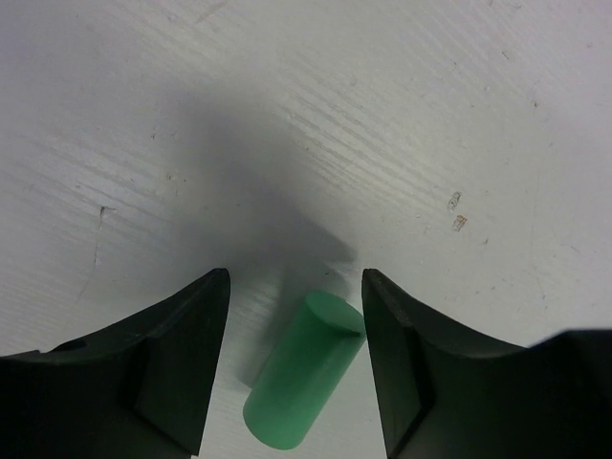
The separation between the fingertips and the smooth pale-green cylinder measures 1 inch.
